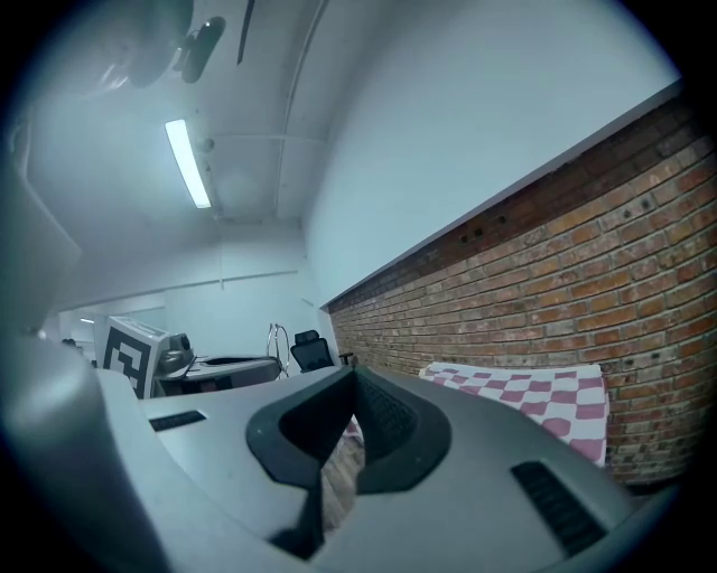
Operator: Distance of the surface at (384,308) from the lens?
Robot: 134.9 centimetres from the camera.
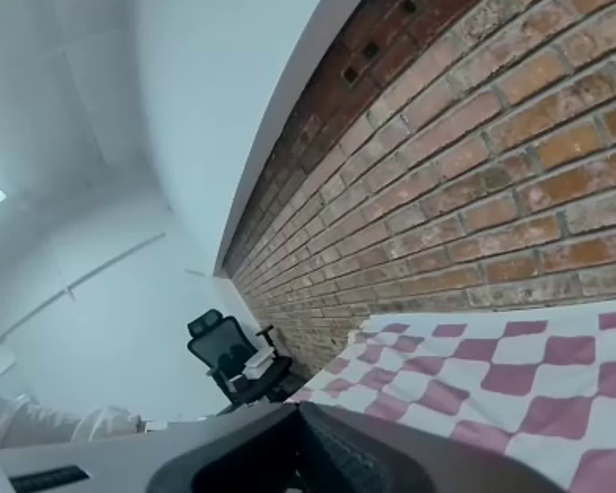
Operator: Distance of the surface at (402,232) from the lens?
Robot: 58.9 centimetres from the camera.
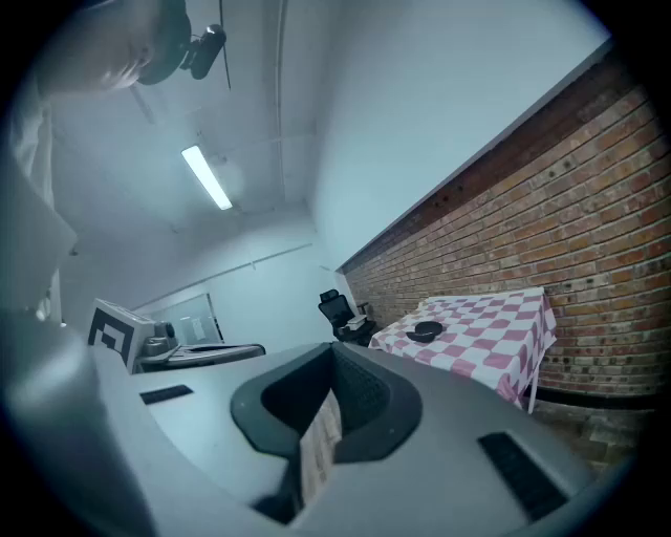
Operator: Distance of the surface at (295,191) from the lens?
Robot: 289.5 centimetres from the camera.
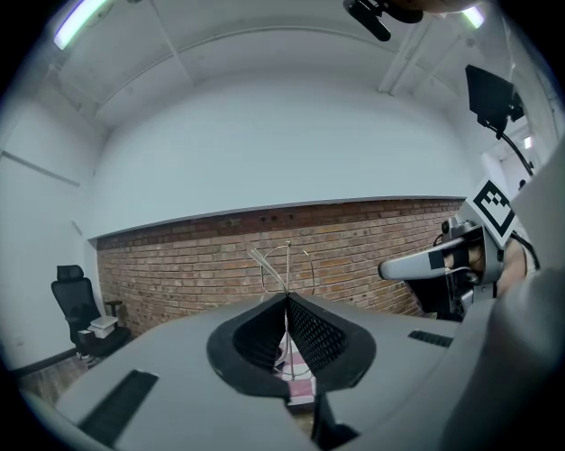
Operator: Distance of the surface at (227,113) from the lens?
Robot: 89.2 centimetres from the camera.
